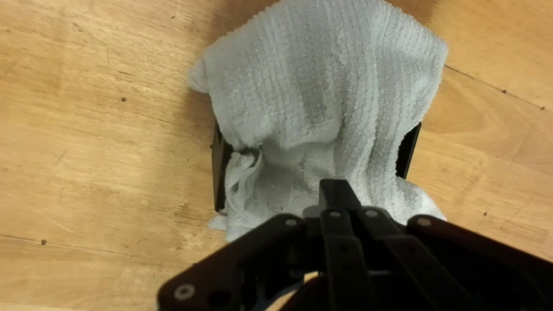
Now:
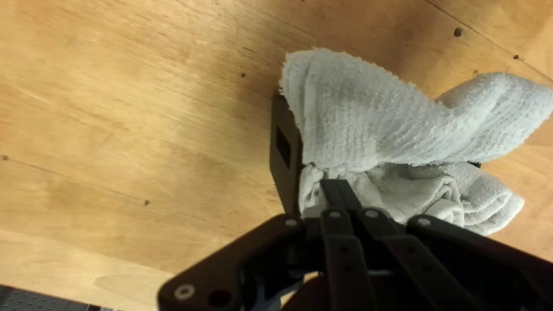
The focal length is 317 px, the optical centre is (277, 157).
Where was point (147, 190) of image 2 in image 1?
[42, 229]
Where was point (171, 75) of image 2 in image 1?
[44, 108]
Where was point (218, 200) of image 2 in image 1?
[123, 229]
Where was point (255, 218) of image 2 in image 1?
[167, 243]
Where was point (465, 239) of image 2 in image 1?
on the gripper
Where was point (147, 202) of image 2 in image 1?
[43, 241]
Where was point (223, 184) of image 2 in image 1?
[125, 212]
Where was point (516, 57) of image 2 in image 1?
hidden
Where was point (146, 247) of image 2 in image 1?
[53, 288]
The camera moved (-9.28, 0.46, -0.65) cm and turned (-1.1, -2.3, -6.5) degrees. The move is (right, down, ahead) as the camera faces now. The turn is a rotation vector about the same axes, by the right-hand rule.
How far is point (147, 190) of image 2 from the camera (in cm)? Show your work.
Same point in image 1: (42, 229)
Lens distortion: small
Without the rotation = (42, 229) rotated by (1.1, 2.3, 6.5) degrees = (56, 195)
Shift in x = 56 − 147 = -91 px
Pixels from centre = 56 − 277 = -221 px
Depth = (focal length × move right − pixels from centre × move ahead) ÷ shift = (317 × (-9.28) − (-221) × (-0.65)) ÷ (-91) = (-2941.76 − 143.65) ÷ (-91) = -3085.41 ÷ (-91) = 33.9 cm
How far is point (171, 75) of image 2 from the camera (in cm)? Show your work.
Same point in image 1: (44, 108)
Lens distortion: small
Without the rotation = (44, 108) rotated by (1.1, 2.3, 6.5) degrees = (69, 78)
Shift in x = 69 − 171 = -102 px
Pixels from centre = 69 − 277 = -208 px
Depth = (focal length × move right − pixels from centre × move ahead) ÷ shift = (317 × (-9.28) − (-208) × (-0.65)) ÷ (-102) = (-2941.76 − 135.2) ÷ (-102) = -3076.96 ÷ (-102) = 30.2 cm
